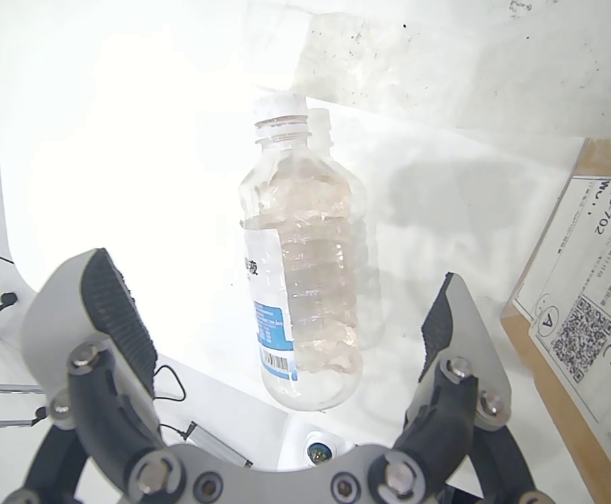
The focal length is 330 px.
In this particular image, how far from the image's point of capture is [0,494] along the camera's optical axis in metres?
1.83

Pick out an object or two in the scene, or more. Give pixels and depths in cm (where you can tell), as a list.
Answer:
- clear water bottle (297, 280)
- table (129, 34): 21.8 cm

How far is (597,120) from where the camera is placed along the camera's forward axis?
0.17 meters

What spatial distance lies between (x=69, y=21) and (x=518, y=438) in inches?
18.03

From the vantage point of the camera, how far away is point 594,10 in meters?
0.15

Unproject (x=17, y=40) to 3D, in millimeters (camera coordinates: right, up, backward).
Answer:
(-245, 182, -244)

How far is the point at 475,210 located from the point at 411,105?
2.79 inches

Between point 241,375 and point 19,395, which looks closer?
point 241,375

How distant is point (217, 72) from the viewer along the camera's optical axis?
0.21 m

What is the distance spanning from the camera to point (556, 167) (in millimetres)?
177

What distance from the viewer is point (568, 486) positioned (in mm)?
232

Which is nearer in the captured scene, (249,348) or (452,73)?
(452,73)

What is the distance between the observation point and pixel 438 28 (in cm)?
17.2

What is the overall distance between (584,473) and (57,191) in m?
0.39

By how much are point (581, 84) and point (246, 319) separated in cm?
25.5

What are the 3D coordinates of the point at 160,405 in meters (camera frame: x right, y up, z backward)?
(-0.581, -0.618, -1.228)

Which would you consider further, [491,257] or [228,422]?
[228,422]

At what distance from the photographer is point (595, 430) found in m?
0.10
